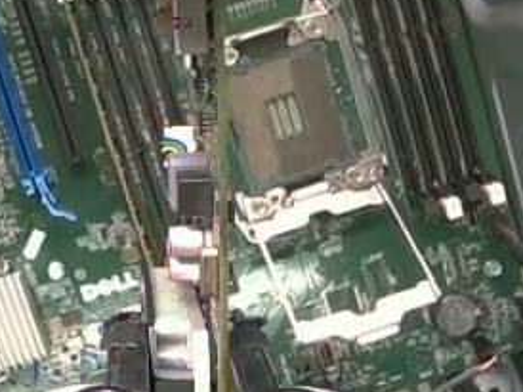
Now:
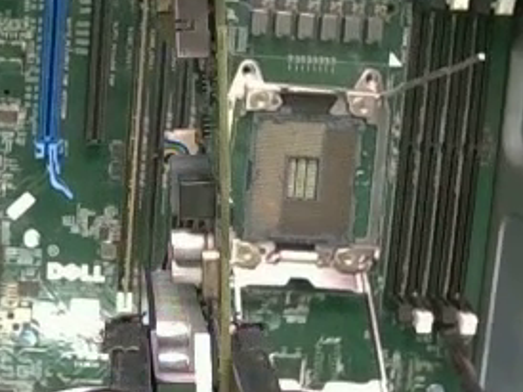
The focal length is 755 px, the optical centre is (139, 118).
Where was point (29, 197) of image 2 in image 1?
[39, 233]
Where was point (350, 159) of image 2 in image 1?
[324, 81]
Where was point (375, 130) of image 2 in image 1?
[337, 45]
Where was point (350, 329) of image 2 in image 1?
[387, 241]
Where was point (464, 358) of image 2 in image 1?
[505, 227]
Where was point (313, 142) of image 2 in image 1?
[283, 78]
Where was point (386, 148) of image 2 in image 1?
[354, 57]
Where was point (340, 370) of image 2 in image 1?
[393, 282]
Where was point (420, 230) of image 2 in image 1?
[417, 121]
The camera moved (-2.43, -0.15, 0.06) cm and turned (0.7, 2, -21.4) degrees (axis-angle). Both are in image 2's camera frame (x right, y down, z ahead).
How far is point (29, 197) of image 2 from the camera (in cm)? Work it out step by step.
In image 1: (39, 233)
Lens distortion: small
With the camera's turn undone = (39, 233) rotated by (-0.7, -2, 21.4) degrees = (-25, 193)
Shift in x = -25 - 29 = -54 px
Pixels from centre = -25 - 139 = -164 px
Depth = (focal length × move right - pixels from centre × move ahead) / shift = (755 × (-2.43) - (-164) × 0.06) / (-54) = (-1834.65 - (-9.84)) / (-54) = -1824.81 / (-54) = 33.8 cm
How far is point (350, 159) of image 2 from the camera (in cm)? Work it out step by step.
In image 1: (324, 81)
Lens distortion: small
With the camera's turn undone = (324, 81) rotated by (-0.7, -2, 21.4) degrees = (296, 155)
Shift in x = 296 - 350 = -54 px
Pixels from centre = 296 - 139 = 157 px
Depth = (focal length × move right - pixels from centre × move ahead) / shift = (755 × (-2.43) - 157 × 0.06) / (-54) = (-1834.65 - 9.42) / (-54) = -1844.07 / (-54) = 34.1 cm
